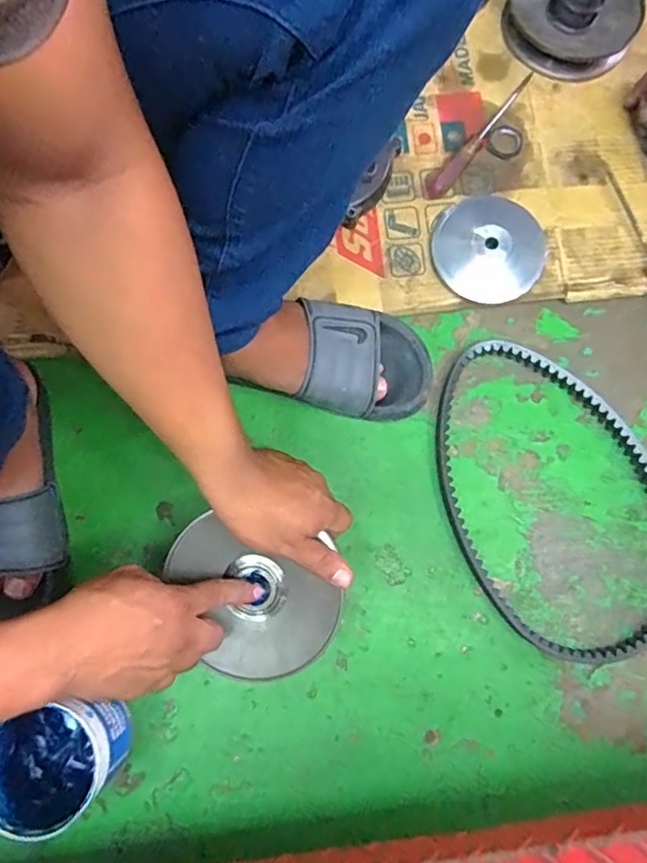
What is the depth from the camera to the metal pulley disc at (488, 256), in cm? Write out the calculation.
Edges: (430, 249), (546, 249)
Real size across the view ≈ 12.8 cm
Size in pixels = 546 − 430 = 116 px
Focal length ≈ 580 px
Distance from the camera = focal length × real size / size in pixels = 580 × 12.8 / 116 = 64.0 cm
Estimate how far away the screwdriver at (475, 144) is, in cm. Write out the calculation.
Edges: (532, 75), (426, 195)
Real size across the view ≈ 18.1 cm
Size in pixels = √((532 − 426)² + (195 − 75)²) = 160 px
Distance from the camera = focal length × real size / size in pixels = 580 × 18.1 / 160 = 65.6 cm
